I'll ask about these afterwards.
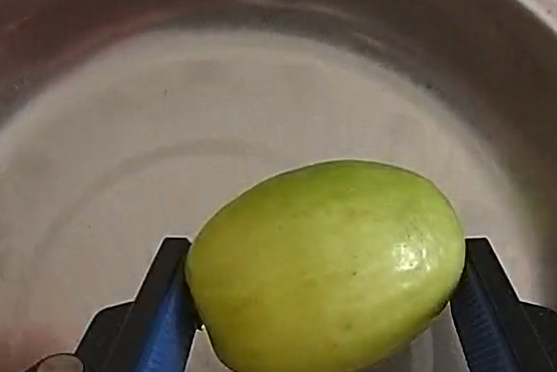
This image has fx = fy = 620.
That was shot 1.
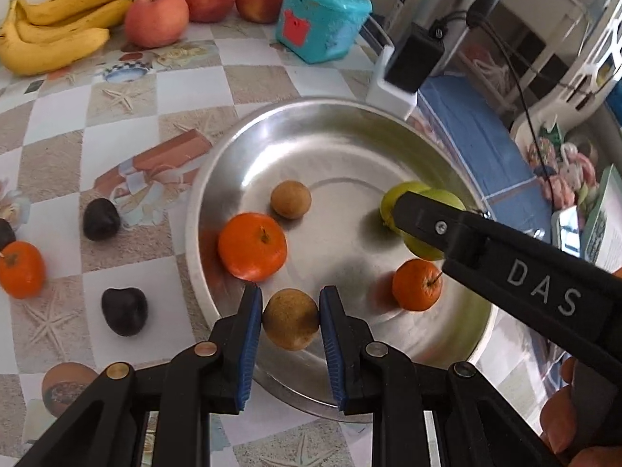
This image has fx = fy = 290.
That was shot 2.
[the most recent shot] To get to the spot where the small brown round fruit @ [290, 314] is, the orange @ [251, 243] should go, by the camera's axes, 2 cm to the right, 3 cm down and 4 cm back.
